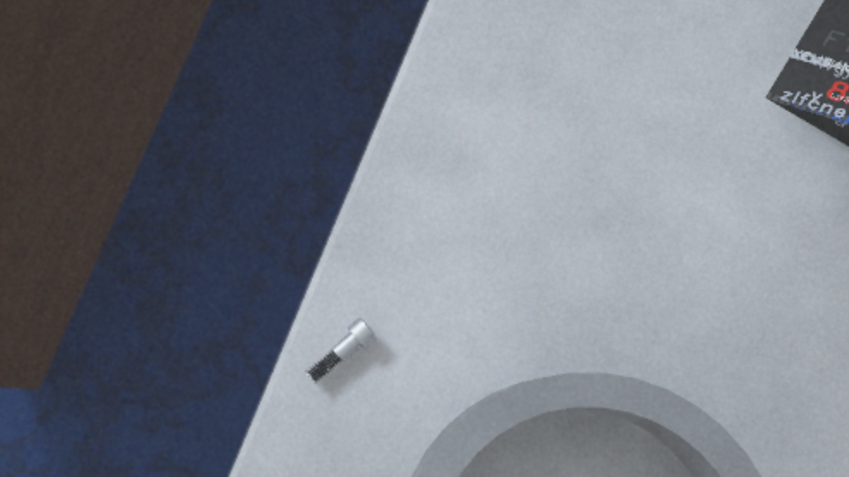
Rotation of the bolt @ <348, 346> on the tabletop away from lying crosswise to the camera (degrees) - 41 deg
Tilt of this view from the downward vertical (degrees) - 11 deg
